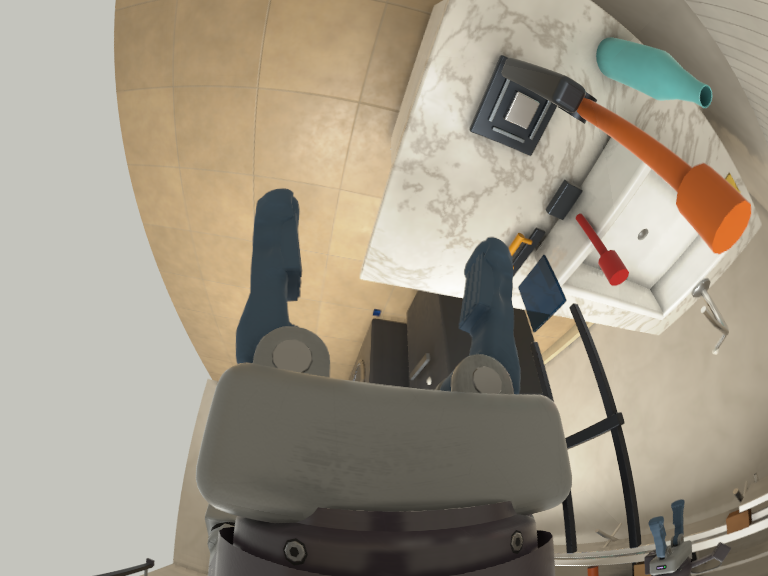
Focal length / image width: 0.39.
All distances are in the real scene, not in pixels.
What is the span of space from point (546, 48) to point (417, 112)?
0.277m

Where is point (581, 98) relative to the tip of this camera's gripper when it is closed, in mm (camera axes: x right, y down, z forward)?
(198, -169, 93)

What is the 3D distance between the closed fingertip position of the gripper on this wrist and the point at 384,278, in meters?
0.677

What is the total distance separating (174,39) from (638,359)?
3715 millimetres

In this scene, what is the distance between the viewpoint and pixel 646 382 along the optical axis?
1.648 m

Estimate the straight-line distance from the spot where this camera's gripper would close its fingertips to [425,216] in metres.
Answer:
0.550

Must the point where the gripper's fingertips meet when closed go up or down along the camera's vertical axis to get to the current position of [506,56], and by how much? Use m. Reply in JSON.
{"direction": "up", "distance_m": 0.375}

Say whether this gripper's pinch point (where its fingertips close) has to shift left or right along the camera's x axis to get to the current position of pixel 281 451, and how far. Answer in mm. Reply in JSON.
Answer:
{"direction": "left", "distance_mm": 17}

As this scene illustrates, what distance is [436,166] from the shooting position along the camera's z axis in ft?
1.817

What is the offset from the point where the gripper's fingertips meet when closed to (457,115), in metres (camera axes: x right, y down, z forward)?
(0.132, -0.291, 0.350)

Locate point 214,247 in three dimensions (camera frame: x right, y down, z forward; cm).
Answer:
(-119.1, -28.4, 185.6)

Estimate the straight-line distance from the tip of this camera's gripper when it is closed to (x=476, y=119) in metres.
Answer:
0.464

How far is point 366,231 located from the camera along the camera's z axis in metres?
1.777

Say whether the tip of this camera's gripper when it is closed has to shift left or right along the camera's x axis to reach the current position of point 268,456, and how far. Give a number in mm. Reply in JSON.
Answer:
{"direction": "left", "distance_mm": 19}

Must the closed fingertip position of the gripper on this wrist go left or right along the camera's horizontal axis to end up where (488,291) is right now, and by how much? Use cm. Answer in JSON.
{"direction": "right", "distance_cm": 3.4}

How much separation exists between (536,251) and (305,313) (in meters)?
2.023

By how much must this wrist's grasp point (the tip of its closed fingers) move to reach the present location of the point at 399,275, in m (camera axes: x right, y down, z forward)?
(0.039, -0.010, 0.668)

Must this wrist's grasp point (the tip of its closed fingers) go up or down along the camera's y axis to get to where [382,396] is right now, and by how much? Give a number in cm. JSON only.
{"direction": "down", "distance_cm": 4.2}

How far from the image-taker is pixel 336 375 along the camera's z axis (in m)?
3.288

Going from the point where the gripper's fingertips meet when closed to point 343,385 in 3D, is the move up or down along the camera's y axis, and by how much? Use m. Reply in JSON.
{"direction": "down", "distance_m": 0.040}
